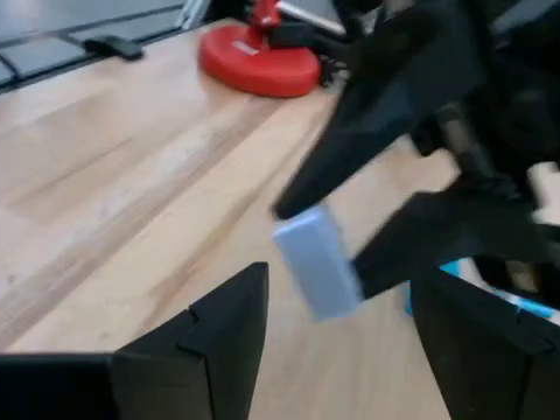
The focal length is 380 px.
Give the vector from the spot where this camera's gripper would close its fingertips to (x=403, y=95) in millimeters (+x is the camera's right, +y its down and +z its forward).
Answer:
(22, -56, 8)

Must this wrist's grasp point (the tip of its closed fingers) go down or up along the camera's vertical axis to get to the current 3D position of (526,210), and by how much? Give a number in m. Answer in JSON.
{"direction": "up", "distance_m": 0.020}

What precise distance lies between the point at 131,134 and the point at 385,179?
0.23m

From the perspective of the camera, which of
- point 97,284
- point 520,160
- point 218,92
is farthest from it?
point 218,92

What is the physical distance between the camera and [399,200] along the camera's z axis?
1.116ft

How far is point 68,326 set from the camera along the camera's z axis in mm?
194

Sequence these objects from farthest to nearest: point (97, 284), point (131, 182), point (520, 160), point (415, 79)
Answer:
point (131, 182) > point (97, 284) > point (520, 160) > point (415, 79)

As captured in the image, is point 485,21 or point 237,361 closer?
point 237,361

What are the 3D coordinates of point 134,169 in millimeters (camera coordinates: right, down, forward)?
(-109, -30, 292)

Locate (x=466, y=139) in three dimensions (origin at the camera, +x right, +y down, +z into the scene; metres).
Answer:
(0.071, -0.027, 0.141)

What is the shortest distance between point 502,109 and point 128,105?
31.9 centimetres

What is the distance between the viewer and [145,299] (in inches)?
8.42

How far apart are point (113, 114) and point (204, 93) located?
100 millimetres

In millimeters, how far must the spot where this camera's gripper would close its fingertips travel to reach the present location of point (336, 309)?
17

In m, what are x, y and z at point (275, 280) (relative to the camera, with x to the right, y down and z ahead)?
(-0.002, 0.045, 0.244)

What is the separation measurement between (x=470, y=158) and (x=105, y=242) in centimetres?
20.8

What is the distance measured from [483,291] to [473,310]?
0.01 meters

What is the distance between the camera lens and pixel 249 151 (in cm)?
34.3

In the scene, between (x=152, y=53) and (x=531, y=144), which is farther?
(x=152, y=53)

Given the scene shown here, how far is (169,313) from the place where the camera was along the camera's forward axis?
0.693 ft

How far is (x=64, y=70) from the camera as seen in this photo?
37.6 centimetres

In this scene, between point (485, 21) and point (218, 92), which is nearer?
point (485, 21)

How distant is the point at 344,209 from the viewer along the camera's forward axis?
313mm

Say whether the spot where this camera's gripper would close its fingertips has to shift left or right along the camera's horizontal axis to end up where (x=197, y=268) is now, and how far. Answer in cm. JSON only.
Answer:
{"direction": "left", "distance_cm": 6.7}

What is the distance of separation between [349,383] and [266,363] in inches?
1.82

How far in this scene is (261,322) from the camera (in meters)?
0.09

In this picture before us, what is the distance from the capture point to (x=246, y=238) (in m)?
0.27
